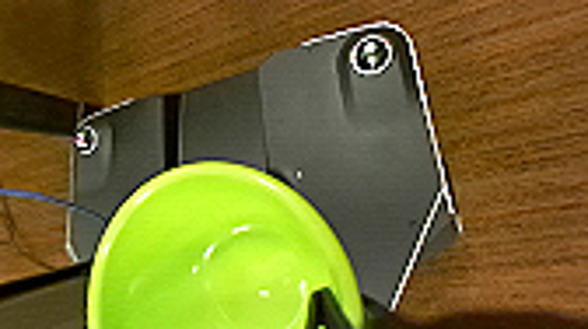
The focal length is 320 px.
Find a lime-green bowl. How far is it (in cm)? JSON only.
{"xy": [222, 257], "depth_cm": 16.5}
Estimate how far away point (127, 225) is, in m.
0.138
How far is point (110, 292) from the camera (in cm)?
13.5
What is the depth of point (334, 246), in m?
0.120
